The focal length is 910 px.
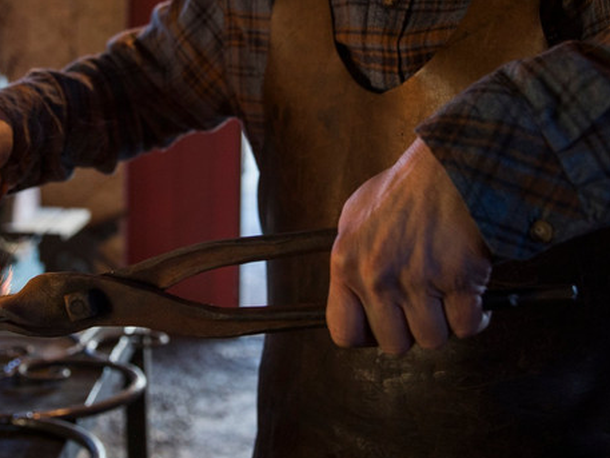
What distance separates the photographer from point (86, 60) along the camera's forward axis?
172 cm

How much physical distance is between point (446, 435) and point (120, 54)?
93 centimetres

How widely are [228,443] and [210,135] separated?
215 centimetres

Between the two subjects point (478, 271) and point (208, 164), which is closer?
point (478, 271)

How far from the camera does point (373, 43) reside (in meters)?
1.41

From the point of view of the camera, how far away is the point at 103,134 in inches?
65.9

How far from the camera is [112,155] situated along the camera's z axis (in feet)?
5.65

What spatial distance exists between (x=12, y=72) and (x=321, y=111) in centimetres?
500

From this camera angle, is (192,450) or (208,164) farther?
(208,164)

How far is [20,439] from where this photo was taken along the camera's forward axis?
1.85 metres

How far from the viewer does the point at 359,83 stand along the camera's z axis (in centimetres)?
139

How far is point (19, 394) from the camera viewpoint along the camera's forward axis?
2.09 metres

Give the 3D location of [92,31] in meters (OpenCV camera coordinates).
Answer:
(-1.41, -1.31, 5.88)

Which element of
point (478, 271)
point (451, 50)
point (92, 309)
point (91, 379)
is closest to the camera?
point (478, 271)

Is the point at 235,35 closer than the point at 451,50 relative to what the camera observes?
No

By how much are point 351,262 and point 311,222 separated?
0.58 meters

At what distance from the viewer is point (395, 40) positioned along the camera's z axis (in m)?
1.39

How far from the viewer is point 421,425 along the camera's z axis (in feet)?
4.48

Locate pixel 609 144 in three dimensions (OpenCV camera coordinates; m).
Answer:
(0.27, -0.08, 0.82)

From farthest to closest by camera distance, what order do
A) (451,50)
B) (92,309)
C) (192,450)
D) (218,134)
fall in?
(218,134), (192,450), (451,50), (92,309)

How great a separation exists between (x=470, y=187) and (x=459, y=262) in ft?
0.23

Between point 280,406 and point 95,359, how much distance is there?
0.84 meters

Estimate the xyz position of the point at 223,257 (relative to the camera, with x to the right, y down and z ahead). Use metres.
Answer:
(-0.09, 0.03, 1.04)
